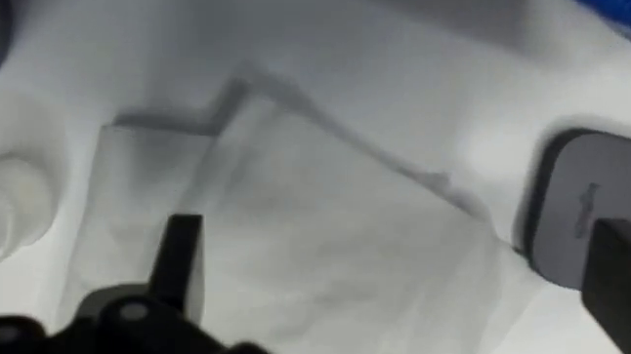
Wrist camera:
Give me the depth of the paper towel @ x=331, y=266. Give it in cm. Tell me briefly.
Estimated at 21.2cm.
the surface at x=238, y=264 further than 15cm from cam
yes
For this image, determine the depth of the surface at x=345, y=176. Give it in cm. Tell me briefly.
21.0cm or so.
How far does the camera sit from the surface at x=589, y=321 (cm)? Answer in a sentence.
The surface at x=589, y=321 sits about 22.6cm away.
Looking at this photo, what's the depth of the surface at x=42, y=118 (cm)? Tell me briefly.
Roughly 19.6cm from the viewpoint.
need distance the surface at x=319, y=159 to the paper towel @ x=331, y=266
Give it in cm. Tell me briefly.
About 3.2cm, straight-line.
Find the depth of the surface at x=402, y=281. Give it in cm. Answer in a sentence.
The surface at x=402, y=281 sits about 21.4cm away.
